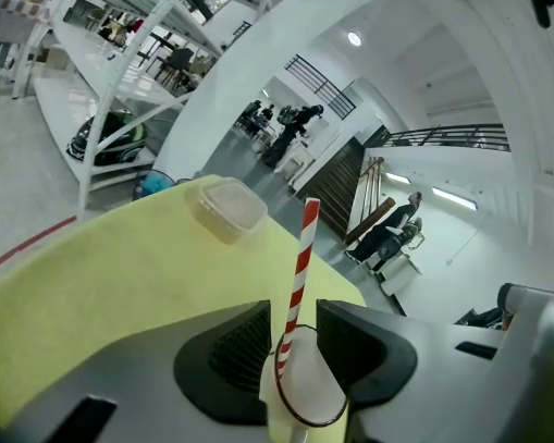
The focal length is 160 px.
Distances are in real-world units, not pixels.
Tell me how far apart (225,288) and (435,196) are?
4830mm

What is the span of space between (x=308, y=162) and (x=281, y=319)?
3.30 meters

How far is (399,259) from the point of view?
2.82 m

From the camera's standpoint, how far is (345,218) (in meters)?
3.40

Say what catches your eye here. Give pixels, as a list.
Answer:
- red-and-white striped straw (299, 267)
- small white cup (310, 386)

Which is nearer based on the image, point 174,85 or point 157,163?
point 157,163

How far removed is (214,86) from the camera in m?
0.72

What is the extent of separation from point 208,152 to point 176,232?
1022 mm

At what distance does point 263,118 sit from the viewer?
5320mm

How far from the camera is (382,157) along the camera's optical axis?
13.151ft

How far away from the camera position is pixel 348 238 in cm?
306.2

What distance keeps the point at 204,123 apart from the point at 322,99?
636.2cm

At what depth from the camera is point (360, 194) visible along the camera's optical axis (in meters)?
3.79

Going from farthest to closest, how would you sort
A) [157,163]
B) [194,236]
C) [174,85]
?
[174,85], [157,163], [194,236]

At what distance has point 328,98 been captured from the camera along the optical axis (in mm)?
5213

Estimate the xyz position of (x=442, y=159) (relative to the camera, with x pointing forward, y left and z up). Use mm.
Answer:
(2034, -2984, 1141)

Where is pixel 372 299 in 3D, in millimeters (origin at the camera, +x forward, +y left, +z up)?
(1898, -1283, -1084)

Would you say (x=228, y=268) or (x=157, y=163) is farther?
(x=157, y=163)
